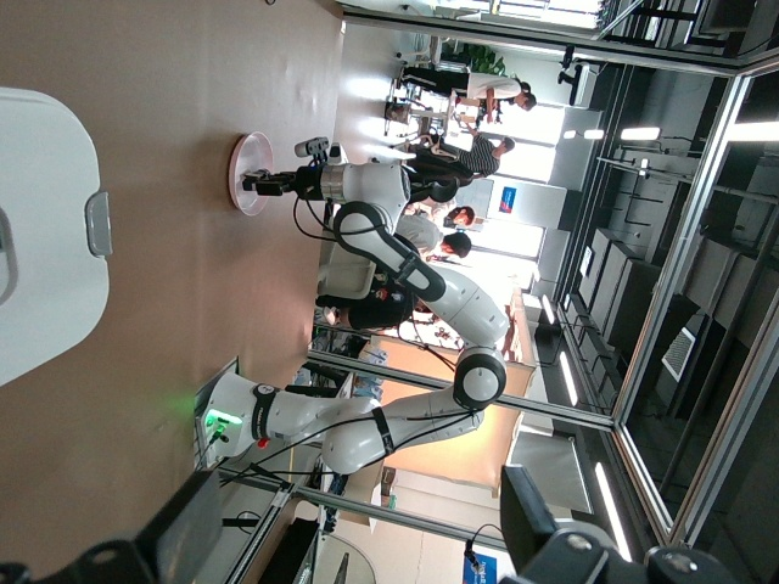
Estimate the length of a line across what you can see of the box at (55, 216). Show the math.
Physical span: about 23.3 cm
Edge pixels: (55, 99), (55, 357)
Span in pixels = 357 - 99 = 258 px
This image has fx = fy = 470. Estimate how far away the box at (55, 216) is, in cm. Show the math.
Depth = focal length * physical span / span in pixels = 470 * 23.3 / 258 = 42.4 cm
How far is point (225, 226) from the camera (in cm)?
101.6
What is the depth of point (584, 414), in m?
1.729
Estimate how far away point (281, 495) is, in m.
2.011
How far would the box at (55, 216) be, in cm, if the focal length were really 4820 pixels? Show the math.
Depth = focal length * physical span / span in pixels = 4820 * 23.3 / 258 = 435.3 cm
